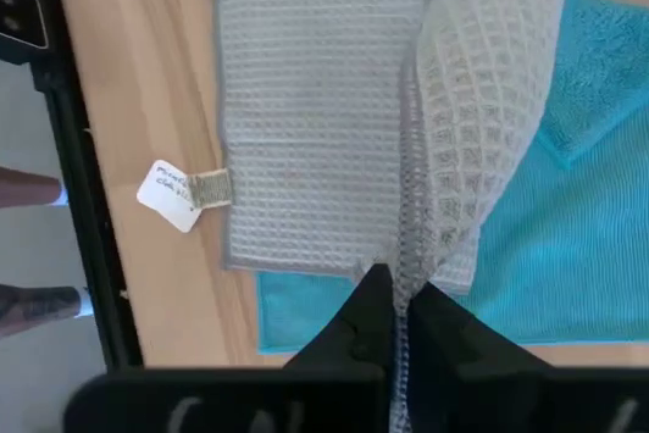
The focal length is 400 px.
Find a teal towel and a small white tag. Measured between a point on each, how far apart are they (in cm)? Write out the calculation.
Teal towel: at (609, 261), depth ≈ 23.6 cm
Small white tag: at (164, 194), depth ≈ 28.8 cm
Offset across the image ≈ 29.5 cm
Depth offset = 28.8 - 23.6 = 5.2 cm
Distance = sqrt(offset across the image^2 + depth offset^2) = sqrt(29.5^2 + 5.2^2) = 30.0 cm
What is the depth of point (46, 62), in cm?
28.8
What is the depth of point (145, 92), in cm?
28.9
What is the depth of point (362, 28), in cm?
26.0
